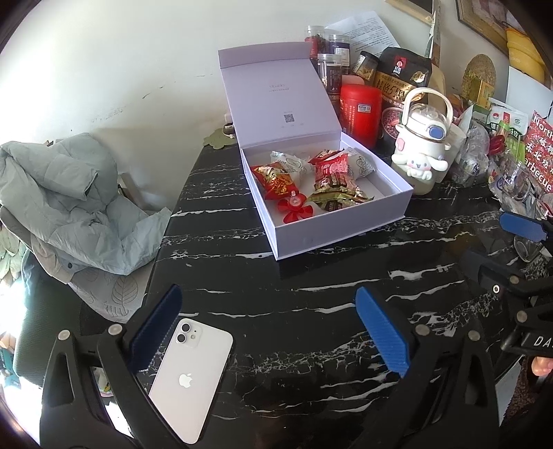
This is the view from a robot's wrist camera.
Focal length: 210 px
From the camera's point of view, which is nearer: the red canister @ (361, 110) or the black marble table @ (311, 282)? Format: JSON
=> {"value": "black marble table"}
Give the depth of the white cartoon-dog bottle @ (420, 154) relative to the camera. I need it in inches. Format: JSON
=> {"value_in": 10.5}
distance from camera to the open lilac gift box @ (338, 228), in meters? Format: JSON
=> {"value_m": 0.267}
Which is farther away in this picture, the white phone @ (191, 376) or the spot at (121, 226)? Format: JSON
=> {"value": "spot at (121, 226)"}
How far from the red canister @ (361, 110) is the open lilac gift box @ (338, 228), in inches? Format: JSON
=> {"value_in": 12.0}
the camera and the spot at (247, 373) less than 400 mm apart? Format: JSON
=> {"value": true}
